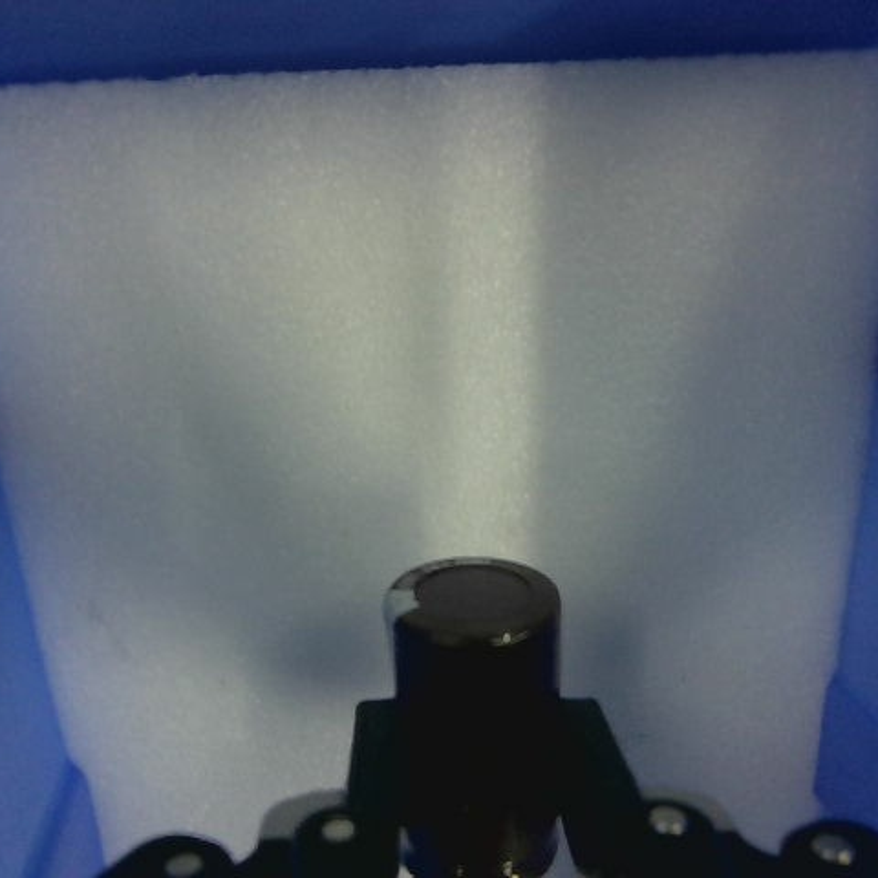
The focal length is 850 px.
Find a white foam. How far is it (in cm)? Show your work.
Pixel: (375, 310)
Opposite edges: (3, 479), (864, 447)
Apparent size = √((864 - 3)² + (479 - 447)²) = 862 px
True size ≈ 19.8 cm
Depth = focal length · true size / apparent size = 850 · 19.8 / 862 = 19.5 cm
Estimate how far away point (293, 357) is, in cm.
18.1
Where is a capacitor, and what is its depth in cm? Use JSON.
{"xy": [472, 668], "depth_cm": 13.7}
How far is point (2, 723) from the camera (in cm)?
17.9
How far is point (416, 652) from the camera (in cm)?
14.2
